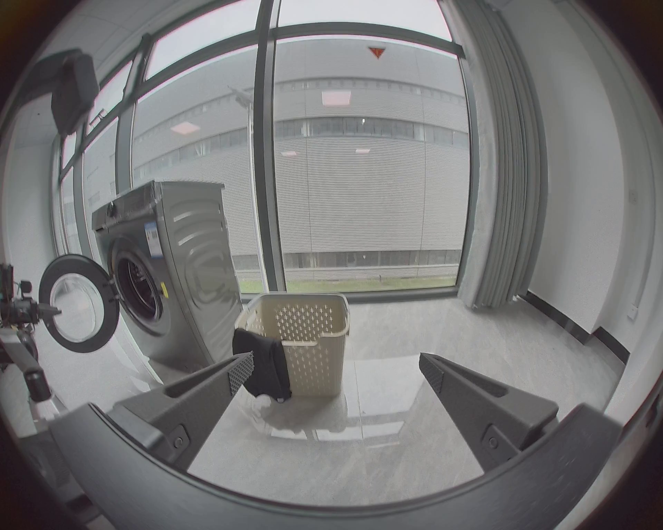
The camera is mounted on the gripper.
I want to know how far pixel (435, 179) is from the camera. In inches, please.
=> 41.6 in
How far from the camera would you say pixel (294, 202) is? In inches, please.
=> 43.5 in
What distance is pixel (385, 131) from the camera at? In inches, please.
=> 37.1 in
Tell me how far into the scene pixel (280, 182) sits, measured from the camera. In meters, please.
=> 1.054 m
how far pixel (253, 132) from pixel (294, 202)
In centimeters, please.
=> 50.1 cm
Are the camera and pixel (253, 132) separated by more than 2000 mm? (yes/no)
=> no
